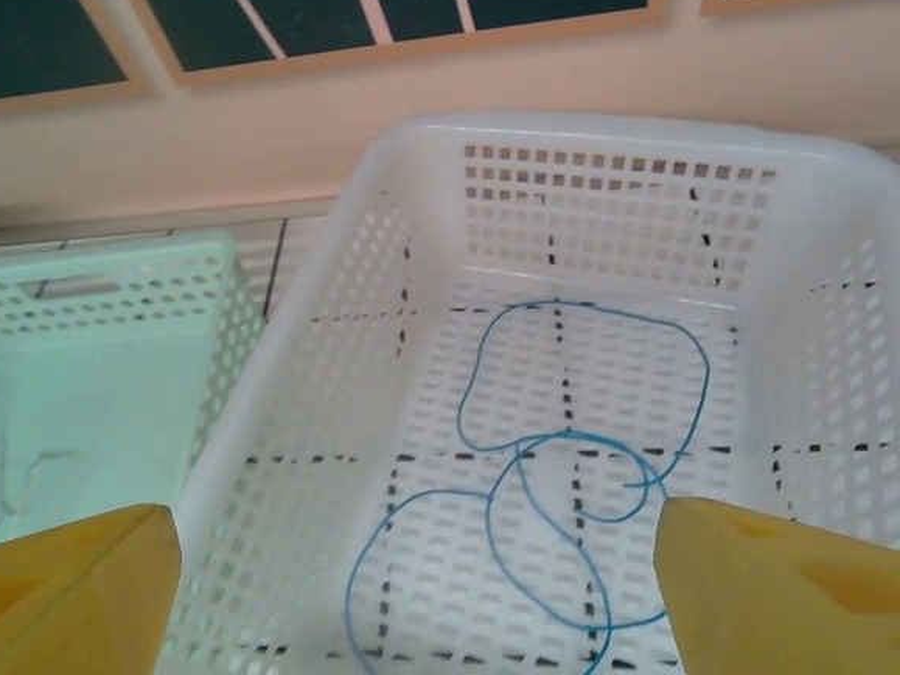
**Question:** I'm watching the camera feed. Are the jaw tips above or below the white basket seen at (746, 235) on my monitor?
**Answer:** The jaw tips appear below the white basket seen at (746, 235) in the picture.

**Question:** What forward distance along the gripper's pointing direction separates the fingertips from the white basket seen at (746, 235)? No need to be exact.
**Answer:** Still 25 cm.

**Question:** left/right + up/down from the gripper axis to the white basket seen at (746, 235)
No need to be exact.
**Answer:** Go 18 cm right and 4 cm down.

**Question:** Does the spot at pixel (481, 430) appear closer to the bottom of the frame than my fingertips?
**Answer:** No.

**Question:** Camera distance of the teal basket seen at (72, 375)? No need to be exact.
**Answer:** About 43 cm.

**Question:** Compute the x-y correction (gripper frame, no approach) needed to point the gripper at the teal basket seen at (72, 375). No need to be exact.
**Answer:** You'd move 23 cm left and 16 cm down.

